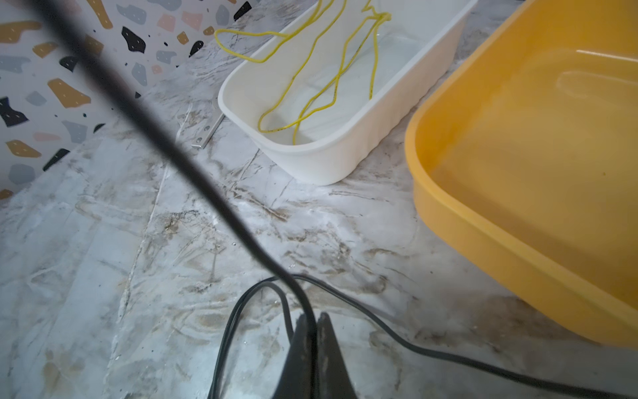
### Is the gap between the camera and point <297, 343> smaller than 10 centimeters?
a: Yes
b: No
a

### Could you estimate how far point <501, 274> is from the camera?
a: 12 centimeters
b: 8 centimeters
a

### Work out whether point <468, 216> or point <218, 110> is the more distant one.
a: point <218, 110>
b: point <468, 216>
a

